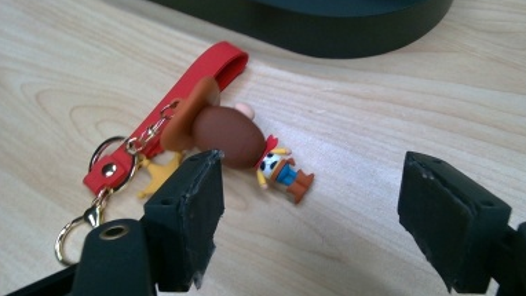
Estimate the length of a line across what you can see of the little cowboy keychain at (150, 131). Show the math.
Actual span ≈ 13.0 cm
Edge pixels: (58, 236), (229, 43)
Apparent span = √((229 - 58)² + (236 - 43)²) = 258 px
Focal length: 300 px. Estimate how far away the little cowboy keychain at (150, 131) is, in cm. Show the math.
Depth = focal length · actual span / apparent span = 300 · 13.0 / 258 = 15.1 cm
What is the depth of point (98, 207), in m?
0.146
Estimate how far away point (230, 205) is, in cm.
14.3
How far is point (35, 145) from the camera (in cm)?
16.7
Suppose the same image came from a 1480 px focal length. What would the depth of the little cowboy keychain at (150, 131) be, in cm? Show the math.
Depth = focal length · actual span / apparent span = 1480 · 13.0 / 258 = 74.6 cm
